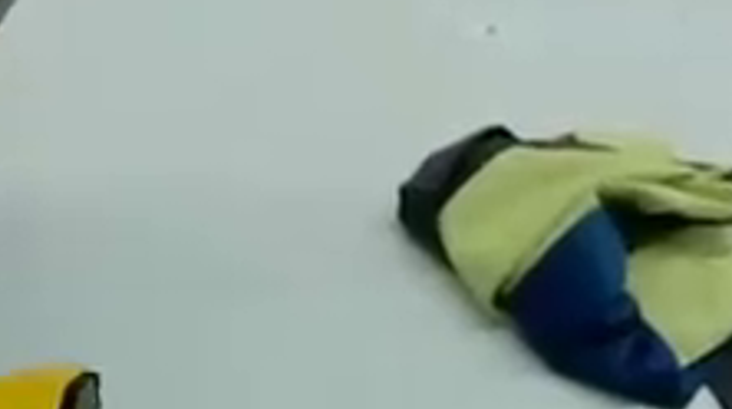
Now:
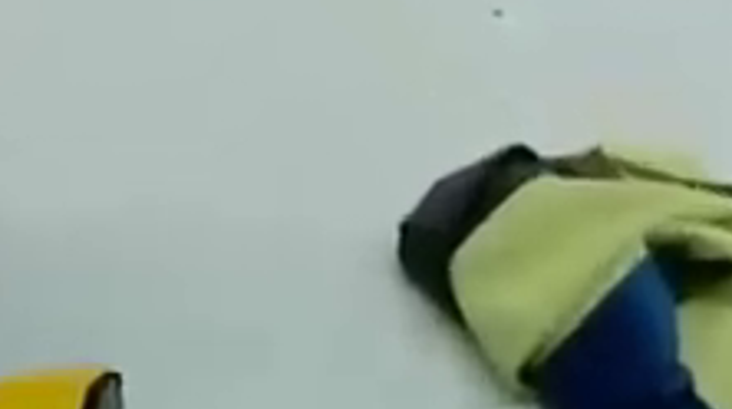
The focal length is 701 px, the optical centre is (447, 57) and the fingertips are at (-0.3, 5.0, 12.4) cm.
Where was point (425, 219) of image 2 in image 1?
[420, 183]
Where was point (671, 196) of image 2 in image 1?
[625, 162]
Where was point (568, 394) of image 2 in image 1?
[532, 317]
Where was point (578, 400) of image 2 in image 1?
[540, 322]
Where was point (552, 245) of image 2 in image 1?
[518, 198]
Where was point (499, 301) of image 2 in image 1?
[476, 244]
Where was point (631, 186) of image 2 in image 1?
[591, 155]
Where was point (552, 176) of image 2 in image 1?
[523, 148]
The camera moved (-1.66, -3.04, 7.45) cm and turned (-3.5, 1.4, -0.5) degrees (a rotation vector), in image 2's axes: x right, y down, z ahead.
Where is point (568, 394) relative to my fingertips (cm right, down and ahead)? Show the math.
Same point in image 1: (532, 317)
Lens distortion: too large to triangulate
Estimated depth ≈ 26.1 cm
Right of the camera ≈ 5.0 cm
Down from the camera ≈ 13.8 cm
From the fingertips = (right, down, depth) − fingertips = (5.0, 13.8, 26.1) − (-0.3, 5.0, 12.4) = (5.3, 8.8, 13.7) cm
Would closing now pinch that exact spot? no
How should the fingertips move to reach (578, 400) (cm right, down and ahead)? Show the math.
Same point in image 1: (540, 322)
Lens distortion: too large to triangulate
Estimated depth ≈ 25.8 cm
Right of the camera ≈ 5.3 cm
Down from the camera ≈ 14.0 cm
From the fingertips = (right, down, depth) − fingertips = (5.3, 14.0, 25.8) − (-0.3, 5.0, 12.4) = (5.6, 9.0, 13.4) cm
Would closing now pinch that exact spot? no
